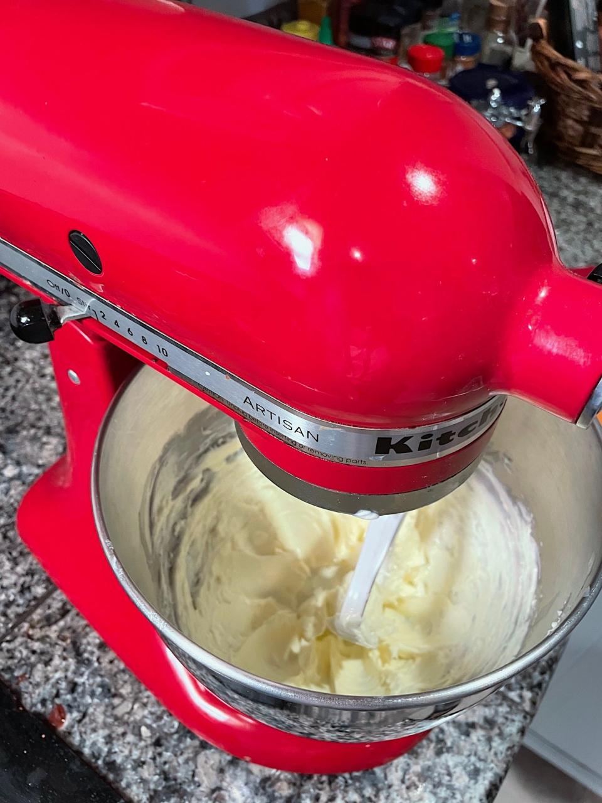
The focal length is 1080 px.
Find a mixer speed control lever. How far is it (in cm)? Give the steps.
Location: (42, 320)
Edges: (10, 324), (88, 312)
Size in pixels = sqrt((88 - 10)^2 + (324 - 312)^2) = 79 px
Physical size: about 3.4 cm
Distance from the camera = focal length * physical size / size in pixels = 1080 * 3.4 / 79 = 46.5 cm
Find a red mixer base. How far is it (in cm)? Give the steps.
Location: (116, 606)
Edges: (52, 346), (274, 767)
Size in pixels = sqrt((274 - 52)^2 + (767 - 346)^2) = 476 px
Physical size: about 25.9 cm
Distance from the camera = focal length * physical size / size in pixels = 1080 * 25.9 / 476 = 58.8 cm
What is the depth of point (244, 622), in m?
0.612
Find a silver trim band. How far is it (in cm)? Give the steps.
Location: (354, 499)
Edges: (253, 462), (455, 489)
Size in pixels = sqrt((455 - 253)^2 + (489 - 462)^2) = 204 px
Physical size: about 8.2 cm
Distance from the camera = focal length * physical size / size in pixels = 1080 * 8.2 / 204 = 43.4 cm
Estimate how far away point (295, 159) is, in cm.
37.9
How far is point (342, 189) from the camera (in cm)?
37.4
